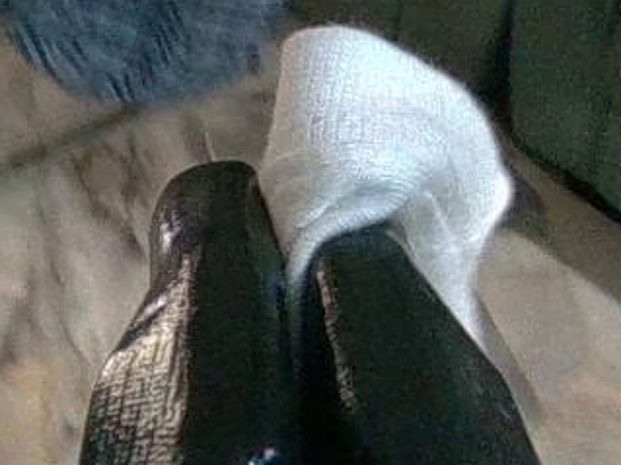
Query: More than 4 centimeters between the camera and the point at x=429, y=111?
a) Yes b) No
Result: a)
